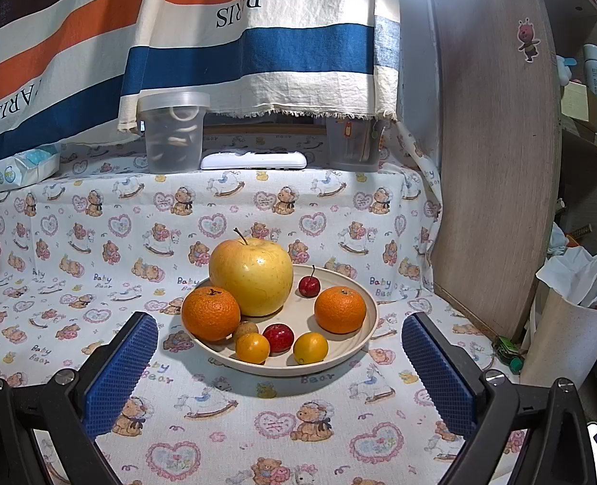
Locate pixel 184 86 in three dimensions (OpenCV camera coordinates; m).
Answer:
(-0.175, -0.240, 0.384)

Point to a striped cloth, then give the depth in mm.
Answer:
(233, 2), 324 mm

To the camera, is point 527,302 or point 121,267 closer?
point 527,302

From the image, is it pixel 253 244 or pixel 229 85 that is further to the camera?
pixel 229 85

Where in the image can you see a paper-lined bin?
(568,327)

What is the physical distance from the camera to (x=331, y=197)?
38.1cm

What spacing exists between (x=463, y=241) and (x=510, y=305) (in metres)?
0.114

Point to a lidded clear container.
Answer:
(176, 131)

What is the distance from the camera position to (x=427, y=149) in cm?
40.3

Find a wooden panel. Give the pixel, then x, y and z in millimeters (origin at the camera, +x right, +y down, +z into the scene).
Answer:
(497, 145), at (230, -107, 268)

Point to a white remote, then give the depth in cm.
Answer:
(255,161), 36.7 cm

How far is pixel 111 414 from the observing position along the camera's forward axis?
63 millimetres

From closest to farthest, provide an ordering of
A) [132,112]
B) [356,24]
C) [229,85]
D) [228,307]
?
[228,307]
[356,24]
[132,112]
[229,85]

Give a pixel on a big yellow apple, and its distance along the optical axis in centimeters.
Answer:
(252, 277), 27.0 centimeters

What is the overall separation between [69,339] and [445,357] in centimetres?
32.2

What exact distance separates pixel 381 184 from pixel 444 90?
0.174 metres

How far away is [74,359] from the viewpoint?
0.199 metres

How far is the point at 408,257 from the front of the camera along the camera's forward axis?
0.411m

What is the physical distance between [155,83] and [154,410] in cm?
41.8

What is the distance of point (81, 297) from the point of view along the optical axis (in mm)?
304

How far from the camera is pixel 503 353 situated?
0.232 m

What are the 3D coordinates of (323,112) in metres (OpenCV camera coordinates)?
(0.031, -0.152, 0.322)

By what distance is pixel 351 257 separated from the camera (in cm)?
39.7
